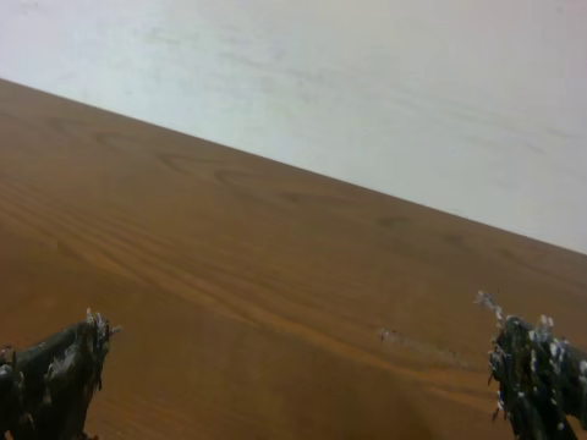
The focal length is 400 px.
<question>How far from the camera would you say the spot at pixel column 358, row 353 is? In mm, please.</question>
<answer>332 mm.</answer>
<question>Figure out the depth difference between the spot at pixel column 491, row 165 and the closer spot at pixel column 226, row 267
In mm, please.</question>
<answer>167 mm.</answer>
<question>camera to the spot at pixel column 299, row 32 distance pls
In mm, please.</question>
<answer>554 mm.</answer>
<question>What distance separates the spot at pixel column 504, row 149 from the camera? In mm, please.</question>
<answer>548 mm.</answer>
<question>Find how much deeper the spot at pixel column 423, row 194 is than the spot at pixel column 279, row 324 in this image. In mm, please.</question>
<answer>264 mm.</answer>
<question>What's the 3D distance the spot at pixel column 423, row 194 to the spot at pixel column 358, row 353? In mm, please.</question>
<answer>345 mm.</answer>
